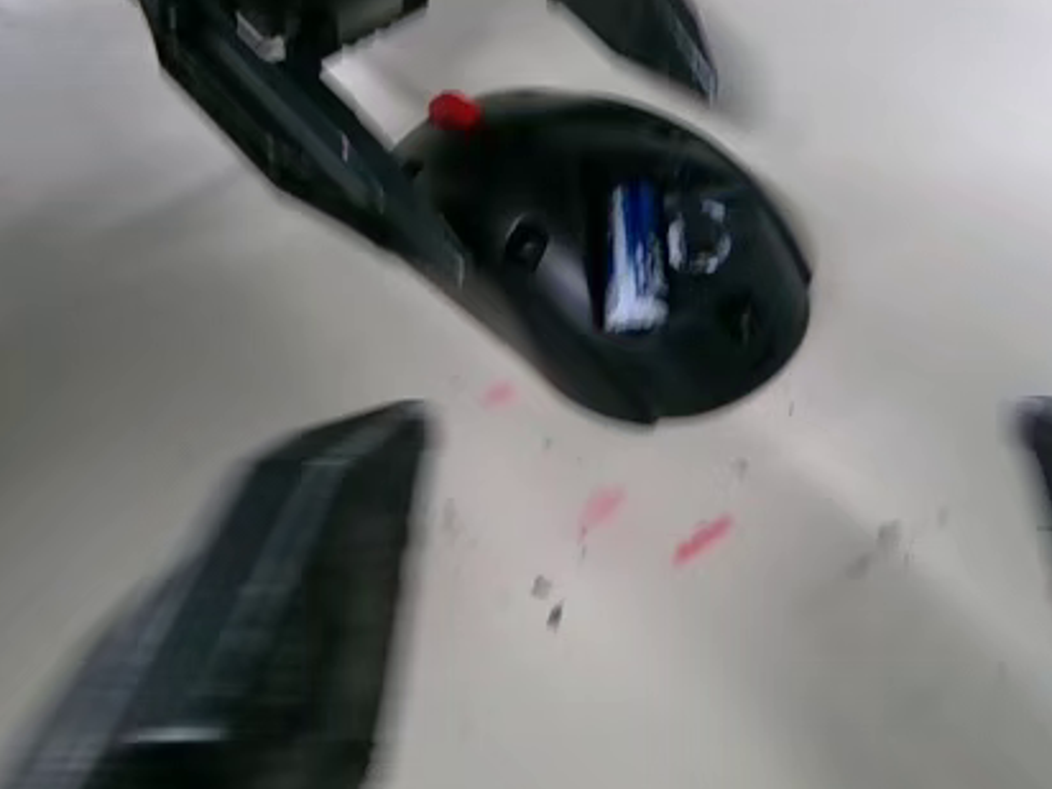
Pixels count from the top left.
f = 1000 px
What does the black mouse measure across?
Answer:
0.060 m.
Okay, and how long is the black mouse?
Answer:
0.095 m.
